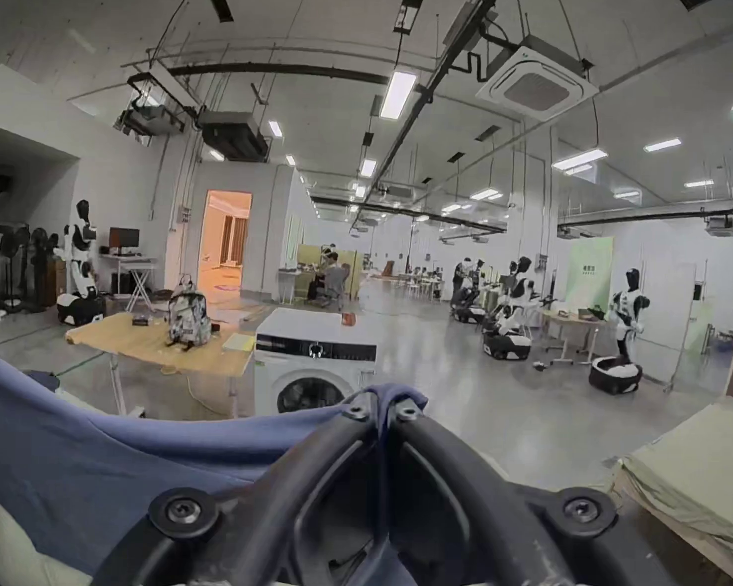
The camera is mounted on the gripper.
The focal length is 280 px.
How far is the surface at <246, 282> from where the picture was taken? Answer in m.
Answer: 5.95
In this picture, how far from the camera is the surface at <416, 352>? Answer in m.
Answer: 4.02
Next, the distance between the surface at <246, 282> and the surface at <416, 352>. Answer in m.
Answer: 4.04
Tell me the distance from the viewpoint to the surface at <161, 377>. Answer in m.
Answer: 2.05
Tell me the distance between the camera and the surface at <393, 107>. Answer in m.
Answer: 3.43
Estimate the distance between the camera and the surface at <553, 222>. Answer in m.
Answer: 5.68
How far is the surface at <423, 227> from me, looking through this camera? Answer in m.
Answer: 7.43
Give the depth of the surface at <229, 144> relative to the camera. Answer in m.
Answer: 4.63
